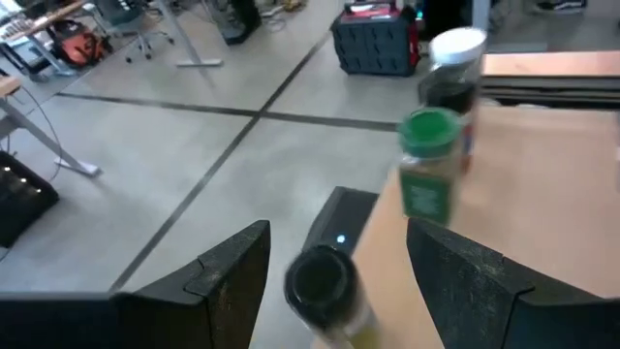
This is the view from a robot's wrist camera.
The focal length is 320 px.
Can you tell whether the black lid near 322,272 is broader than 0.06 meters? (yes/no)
No

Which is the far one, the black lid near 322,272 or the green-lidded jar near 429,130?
The green-lidded jar lies farther out.

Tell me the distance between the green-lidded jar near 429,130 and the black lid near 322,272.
My estimate is 13.1 centimeters.

